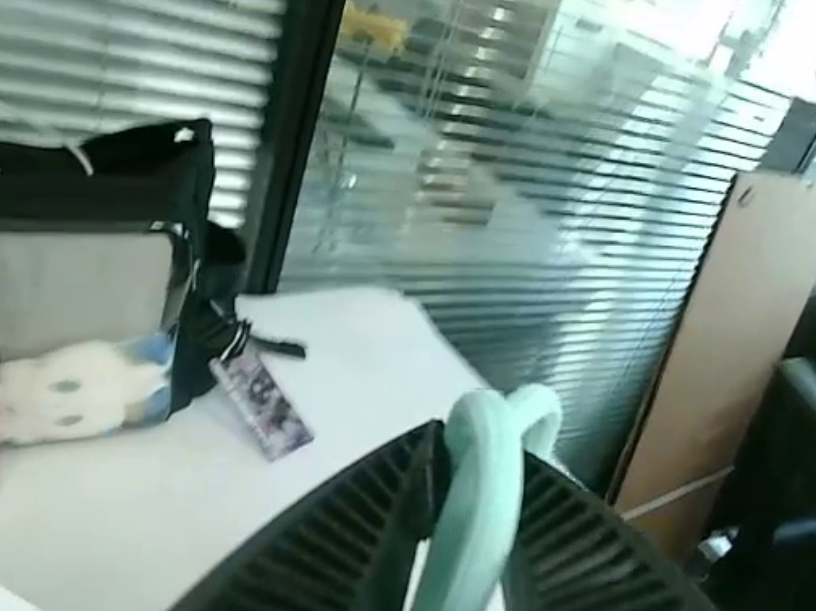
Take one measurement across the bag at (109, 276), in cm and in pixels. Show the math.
True size ≈ 23.2 cm
Endpoints: (92, 139), (129, 425)
Size in the image = √((129 − 92)² + (425 − 139)²) = 288 px
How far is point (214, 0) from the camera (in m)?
0.638
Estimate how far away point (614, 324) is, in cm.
122.8
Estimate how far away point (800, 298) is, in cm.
140.0
